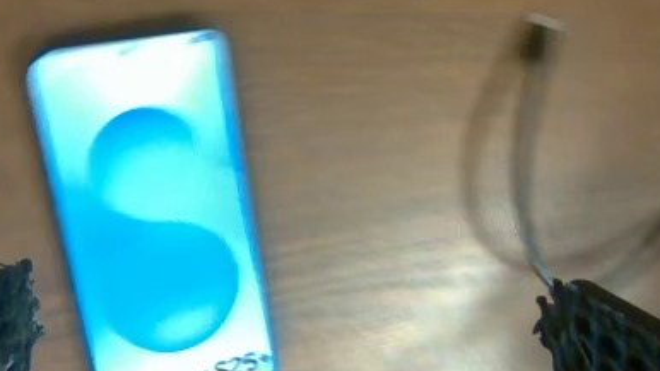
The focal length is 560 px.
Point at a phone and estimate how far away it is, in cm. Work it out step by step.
Position in the image: (132, 96)
Endpoints: (64, 239), (253, 207)
Size in pixels = √((253 - 64)² + (239 - 207)²) = 192 px
Real size ≈ 7.5 cm
Distance = focal length · real size / size in pixels = 560 · 7.5 / 192 = 21.9 cm
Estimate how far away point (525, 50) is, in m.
0.281
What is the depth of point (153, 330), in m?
0.227
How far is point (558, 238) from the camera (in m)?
0.295
